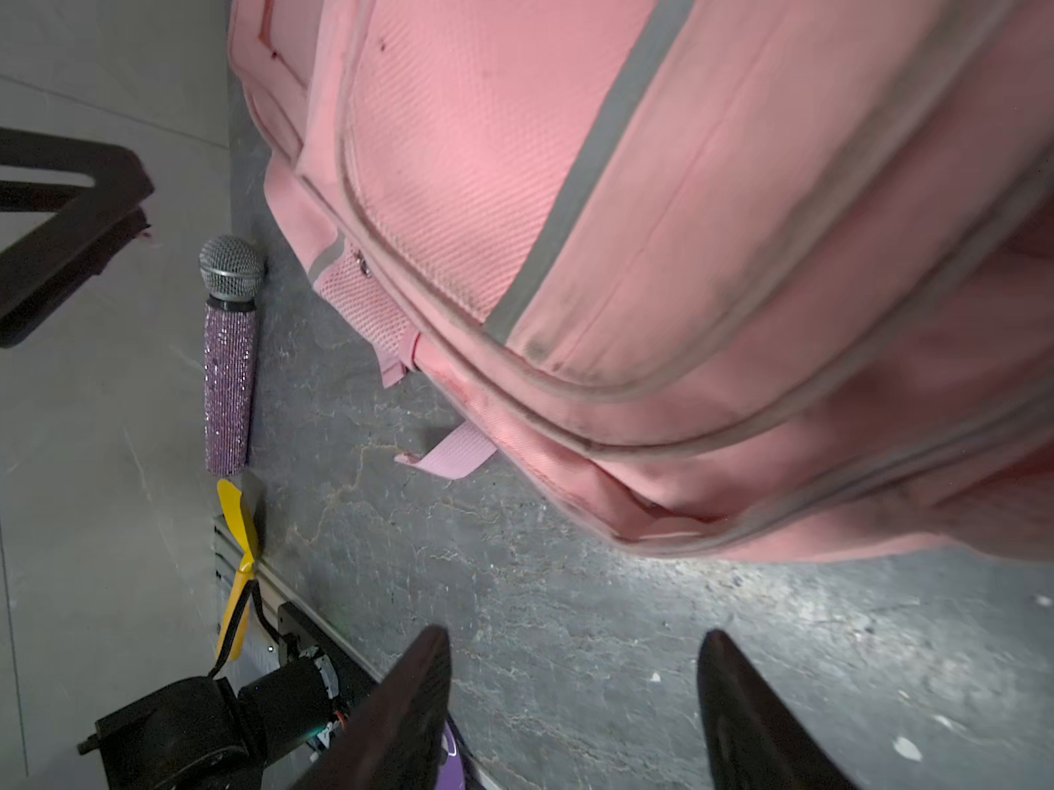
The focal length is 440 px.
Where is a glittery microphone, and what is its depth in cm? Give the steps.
Location: (229, 355)
Opposite edges: (231, 235), (239, 474)
Apparent span = √((239 − 231)² + (474 − 235)²) = 239 px
Actual span ≈ 24.4 cm
Depth = focal length × actual span ÷ apparent span = 440 × 24.4 ÷ 239 = 44.9 cm
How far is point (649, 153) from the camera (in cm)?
11.1
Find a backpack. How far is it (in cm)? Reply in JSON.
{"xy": [722, 272], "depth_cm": 11.2}
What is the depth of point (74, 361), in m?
0.469
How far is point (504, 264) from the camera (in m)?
0.148
